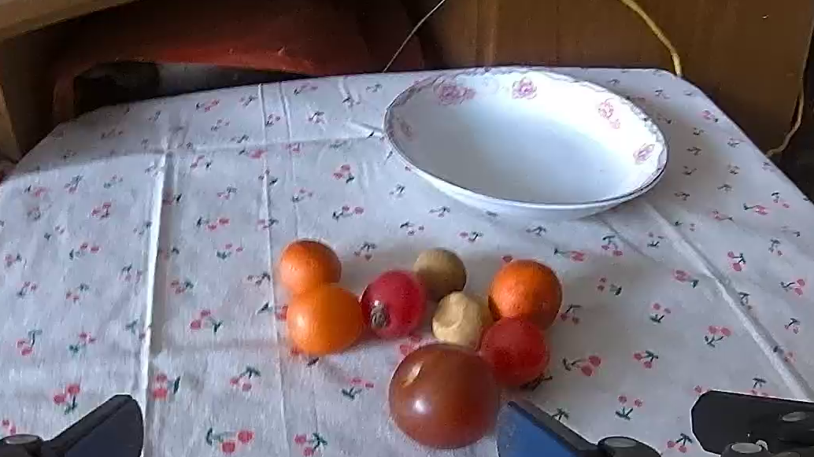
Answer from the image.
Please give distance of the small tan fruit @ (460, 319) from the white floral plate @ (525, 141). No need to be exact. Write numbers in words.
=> nineteen centimetres
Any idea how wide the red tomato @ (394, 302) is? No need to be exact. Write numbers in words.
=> three centimetres
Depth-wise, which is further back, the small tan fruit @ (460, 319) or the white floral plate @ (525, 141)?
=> the white floral plate
